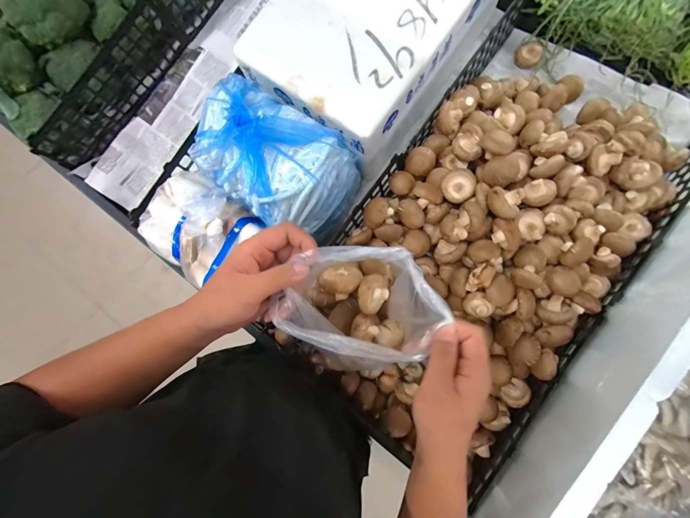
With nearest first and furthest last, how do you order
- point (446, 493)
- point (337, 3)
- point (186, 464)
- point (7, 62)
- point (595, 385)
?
point (186, 464)
point (446, 493)
point (595, 385)
point (337, 3)
point (7, 62)

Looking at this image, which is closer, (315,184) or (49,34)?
(315,184)

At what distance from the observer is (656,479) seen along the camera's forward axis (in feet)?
1.166

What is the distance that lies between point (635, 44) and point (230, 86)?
0.684 metres

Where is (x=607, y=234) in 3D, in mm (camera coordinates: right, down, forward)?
(406, -38, 464)

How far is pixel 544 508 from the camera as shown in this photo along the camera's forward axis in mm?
339

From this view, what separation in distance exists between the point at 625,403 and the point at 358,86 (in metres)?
0.517

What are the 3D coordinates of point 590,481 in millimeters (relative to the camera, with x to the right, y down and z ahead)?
(267, 242, 328)

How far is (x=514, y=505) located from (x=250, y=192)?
0.535m

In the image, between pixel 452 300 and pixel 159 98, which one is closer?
pixel 452 300

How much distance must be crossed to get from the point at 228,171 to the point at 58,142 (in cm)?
43.8

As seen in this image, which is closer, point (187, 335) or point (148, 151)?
point (187, 335)

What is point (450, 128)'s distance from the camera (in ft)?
1.641

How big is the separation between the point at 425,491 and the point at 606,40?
774mm

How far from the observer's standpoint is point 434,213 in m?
0.485

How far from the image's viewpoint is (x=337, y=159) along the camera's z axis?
43.2 cm

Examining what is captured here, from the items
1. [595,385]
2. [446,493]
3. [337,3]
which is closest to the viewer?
[446,493]

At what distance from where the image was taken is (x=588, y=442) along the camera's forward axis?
34.7 centimetres

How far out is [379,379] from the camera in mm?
535

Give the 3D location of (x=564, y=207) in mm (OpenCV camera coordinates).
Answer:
(329, -77, 450)

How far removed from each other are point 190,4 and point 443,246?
2.396 ft

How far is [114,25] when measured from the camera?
1.935 feet

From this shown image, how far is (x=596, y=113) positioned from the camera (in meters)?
0.535
